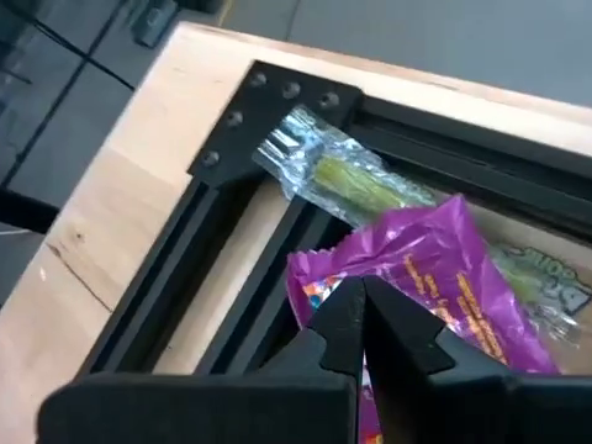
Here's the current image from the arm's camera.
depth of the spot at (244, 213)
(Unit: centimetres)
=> around 18.4 centimetres
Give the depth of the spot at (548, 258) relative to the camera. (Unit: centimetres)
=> around 12.0 centimetres
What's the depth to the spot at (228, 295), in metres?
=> around 0.174 metres
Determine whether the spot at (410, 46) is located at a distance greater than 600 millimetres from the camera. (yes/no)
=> yes
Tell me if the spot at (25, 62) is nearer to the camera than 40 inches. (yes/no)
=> no
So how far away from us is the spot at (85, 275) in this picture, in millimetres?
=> around 213 millimetres
